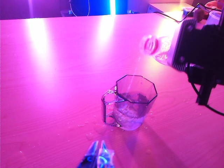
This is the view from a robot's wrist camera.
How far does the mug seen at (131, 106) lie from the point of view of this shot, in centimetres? Approx. 28.4 centimetres
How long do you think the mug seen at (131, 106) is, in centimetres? Approx. 12.1 centimetres
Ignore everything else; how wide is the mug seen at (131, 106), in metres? Approx. 0.086 metres
